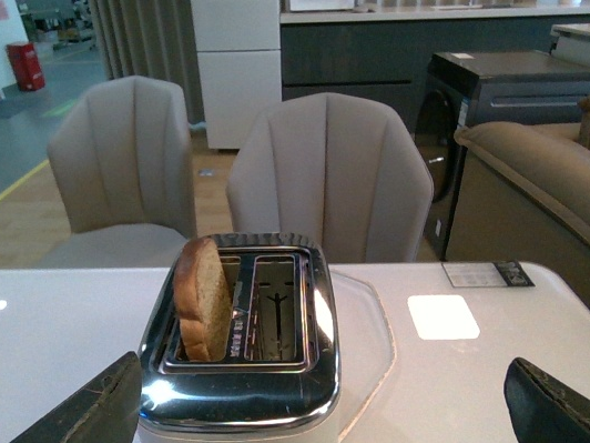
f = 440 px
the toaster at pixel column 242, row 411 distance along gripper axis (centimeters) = 12.2
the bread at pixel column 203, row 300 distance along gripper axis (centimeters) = 21.4
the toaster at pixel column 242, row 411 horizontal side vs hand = left
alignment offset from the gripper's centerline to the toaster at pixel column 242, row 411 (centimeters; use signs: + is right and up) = -3.6, -14.7
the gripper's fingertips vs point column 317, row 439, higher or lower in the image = higher
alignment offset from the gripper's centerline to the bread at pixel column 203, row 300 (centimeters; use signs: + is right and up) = -7.4, -12.4
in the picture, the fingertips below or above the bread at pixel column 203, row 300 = below
